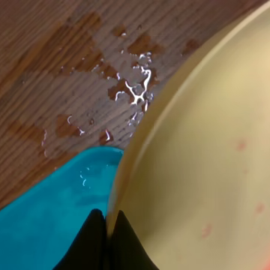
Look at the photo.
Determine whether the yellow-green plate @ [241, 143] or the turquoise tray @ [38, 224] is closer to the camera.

The yellow-green plate

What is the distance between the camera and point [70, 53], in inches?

About 10.3 in

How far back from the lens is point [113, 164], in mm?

About 250 mm

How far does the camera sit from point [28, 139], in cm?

About 26.3 cm

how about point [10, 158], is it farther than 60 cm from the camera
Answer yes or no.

No

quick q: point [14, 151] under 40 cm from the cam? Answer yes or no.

Yes

